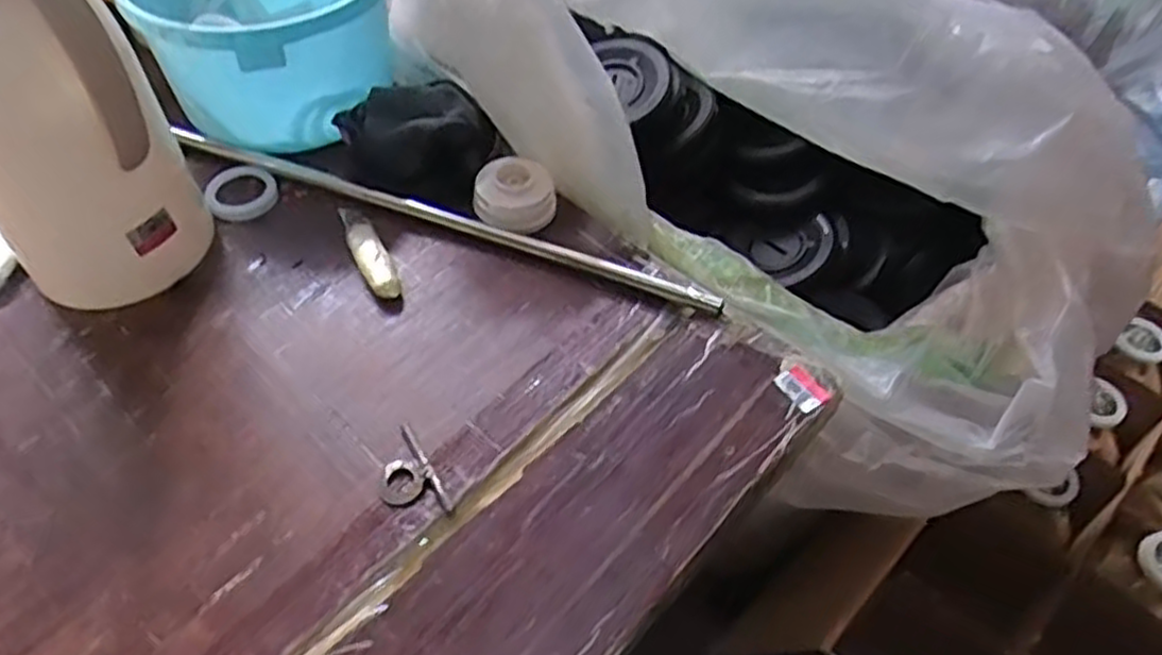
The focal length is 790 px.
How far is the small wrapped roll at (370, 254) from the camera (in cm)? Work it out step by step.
Edge pixels: (343, 207), (395, 300)
True size ≈ 8.6 cm
Size in the image = sqrt((395 - 343)^2 + (300 - 207)^2) = 107 px
Distance from the camera = focal length * true size / size in the image = 790 * 8.6 / 107 = 63.5 cm
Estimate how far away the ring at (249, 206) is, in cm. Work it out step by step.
Edge pixels: (203, 194), (279, 194)
True size ≈ 6.5 cm
Size in the image = 279 - 203 = 76 px
Distance from the camera = focal length * true size / size in the image = 790 * 6.5 / 76 = 67.6 cm
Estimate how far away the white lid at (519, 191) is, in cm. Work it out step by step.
Edge pixels: (473, 195), (556, 195)
True size ≈ 7.1 cm
Size in the image = 556 - 473 = 83 px
Distance from the camera = focal length * true size / size in the image = 790 * 7.1 / 83 = 67.6 cm
